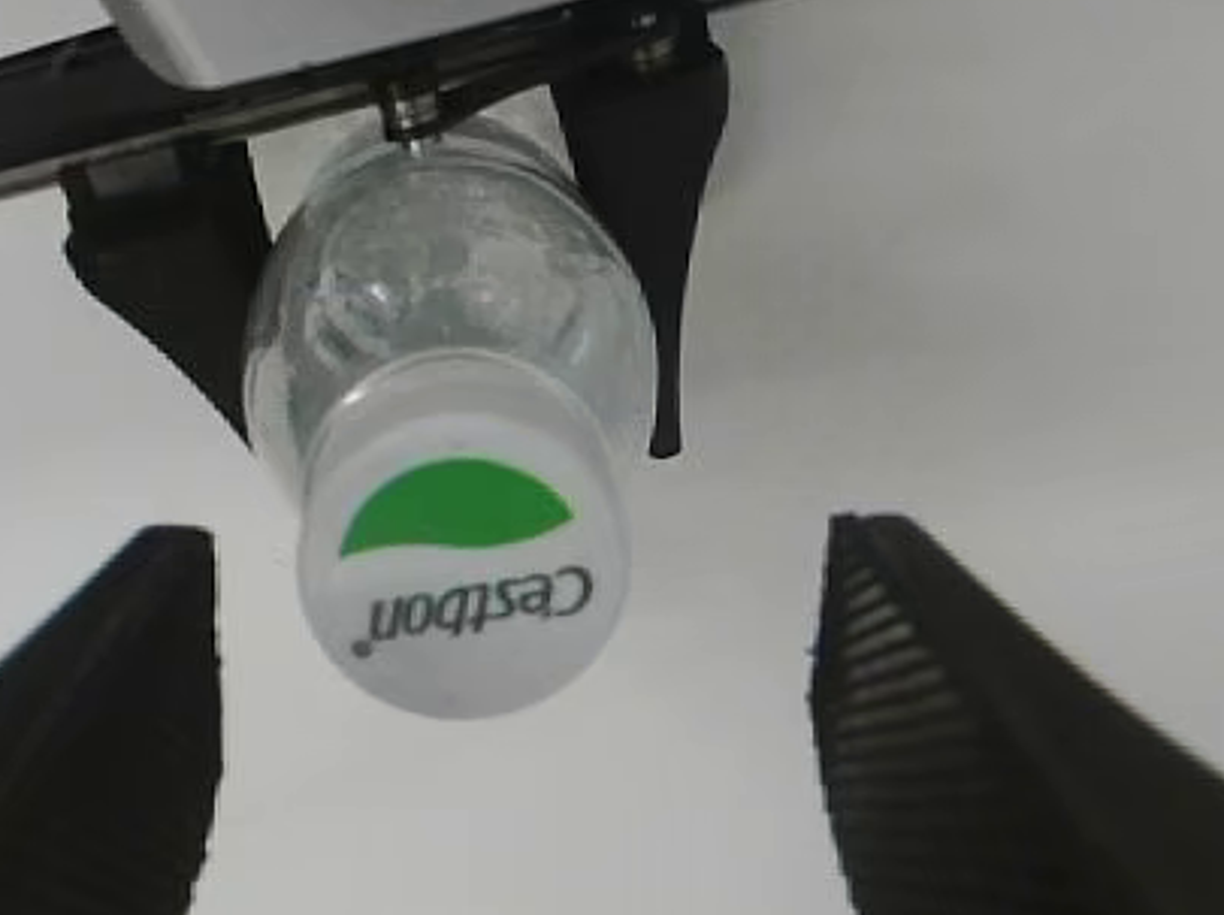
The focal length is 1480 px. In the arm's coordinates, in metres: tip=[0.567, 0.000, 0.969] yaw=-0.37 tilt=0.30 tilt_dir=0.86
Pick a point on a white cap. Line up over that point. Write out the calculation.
White cap: at (463, 542)
Where the gripper would land: (504, 564)
Error right in the image ≈ -0.004 m
Error up in the image ≈ 0.002 m
Image right, in the arm's axes = (cos(yaw), sin(yaw)) = (cos(-0.37), sin(-0.37)) = (0.932, -0.362)
Image up, in the arm's axes = (-sin(yaw), cos(yaw)) = (0.362, 0.932)
Move = error right × image right + error up × image up = -0.004 × (0.932, -0.362) + 0.002 × (0.362, 0.932) = (-0.003, 0.003) m
Target = tip + move = (0.567, 0.000) + (-0.003, 0.003) = (0.564, 0.003) m
Length of the move = √((-0.003)² + 0.003²) = 0.004 m
Lined up to begin with (within 0.02 m)? 0.004 < 0.02, so yes
